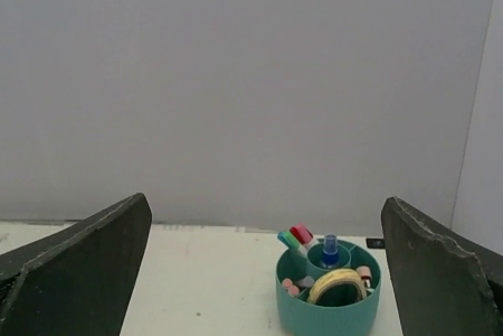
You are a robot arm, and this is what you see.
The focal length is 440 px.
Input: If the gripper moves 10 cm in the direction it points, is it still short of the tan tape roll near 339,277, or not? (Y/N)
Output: Y.
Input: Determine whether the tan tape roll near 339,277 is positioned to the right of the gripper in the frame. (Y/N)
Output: Y.
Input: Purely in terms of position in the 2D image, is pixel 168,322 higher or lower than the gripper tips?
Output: Lower.
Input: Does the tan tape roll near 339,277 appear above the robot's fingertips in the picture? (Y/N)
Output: N.
